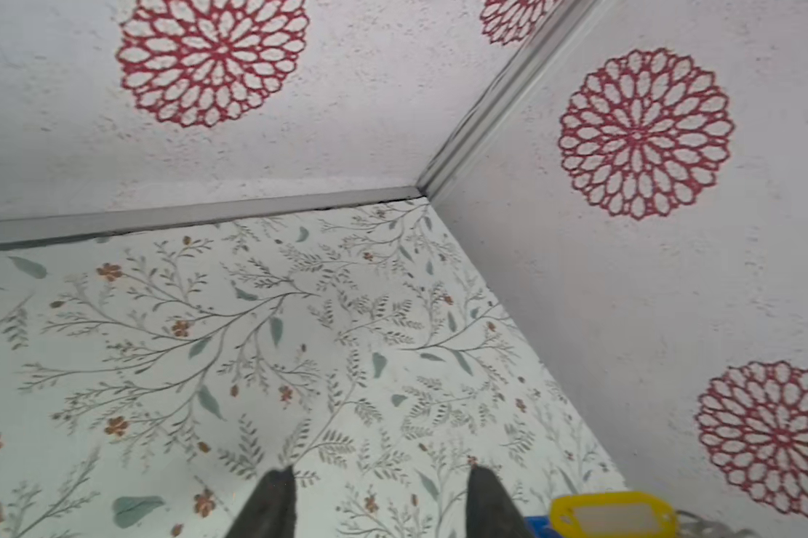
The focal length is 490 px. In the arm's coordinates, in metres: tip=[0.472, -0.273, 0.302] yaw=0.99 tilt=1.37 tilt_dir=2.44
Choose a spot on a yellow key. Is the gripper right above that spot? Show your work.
Yellow key: pixel (612, 516)
Going straight down, the gripper lands: below the picture
Error right in the picture ≈ 0.142 m
Error up in the picture ≈ 0.037 m
Picture right, in the arm's axes = (cos(yaw), sin(yaw)) = (cos(0.99), sin(0.99)) = (0.549, 0.836)
Picture up, in the arm's axes = (-sin(yaw), cos(yaw)) = (-0.836, 0.549)
Move = error right × picture right + error up × picture up = 0.142 × (0.549, 0.836) + 0.037 × (-0.836, 0.549) = (0.047, 0.139) m
Target = tip + move = (0.472, -0.273) + (0.047, 0.139) = (0.519, -0.134) m
Distance to move = √(0.047² + 0.139²) = 0.147 m
Lined up (within 0.02 m)? 0.147 ≥ 0.02, so no
